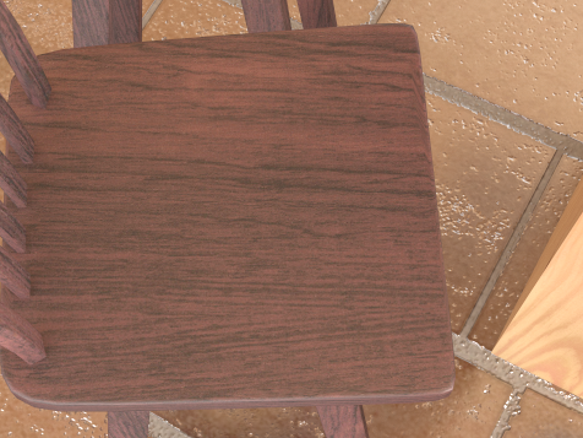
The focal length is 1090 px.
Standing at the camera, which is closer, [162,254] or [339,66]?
[162,254]

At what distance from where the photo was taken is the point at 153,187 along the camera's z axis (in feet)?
3.52

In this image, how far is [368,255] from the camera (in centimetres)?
105

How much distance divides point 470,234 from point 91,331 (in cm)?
110

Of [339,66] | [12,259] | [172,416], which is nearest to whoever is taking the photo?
[12,259]

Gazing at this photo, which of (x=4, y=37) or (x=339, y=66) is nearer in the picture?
(x=4, y=37)

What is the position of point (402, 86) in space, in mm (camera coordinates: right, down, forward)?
(109, -131, 1120)

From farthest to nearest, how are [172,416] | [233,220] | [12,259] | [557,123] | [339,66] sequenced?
[557,123]
[172,416]
[339,66]
[233,220]
[12,259]

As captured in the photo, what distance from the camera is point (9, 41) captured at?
39.6 inches

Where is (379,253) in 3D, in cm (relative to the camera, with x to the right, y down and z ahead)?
(8, 3, 105)

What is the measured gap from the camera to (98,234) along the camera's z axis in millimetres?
1050

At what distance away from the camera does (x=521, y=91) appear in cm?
210

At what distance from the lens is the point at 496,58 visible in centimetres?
213

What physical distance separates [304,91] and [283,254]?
0.18 metres

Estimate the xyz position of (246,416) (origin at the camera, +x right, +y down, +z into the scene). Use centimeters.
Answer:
(-8, 34, 184)

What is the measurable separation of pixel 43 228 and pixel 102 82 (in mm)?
171

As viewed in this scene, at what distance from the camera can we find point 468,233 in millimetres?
1987

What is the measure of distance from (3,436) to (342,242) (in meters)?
1.01

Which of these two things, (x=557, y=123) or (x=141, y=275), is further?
(x=557, y=123)

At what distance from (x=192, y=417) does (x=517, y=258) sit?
0.64 m

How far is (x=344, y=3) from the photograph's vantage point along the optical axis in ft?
7.16

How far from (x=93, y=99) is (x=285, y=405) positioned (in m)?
0.37

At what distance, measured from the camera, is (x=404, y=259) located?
104 centimetres
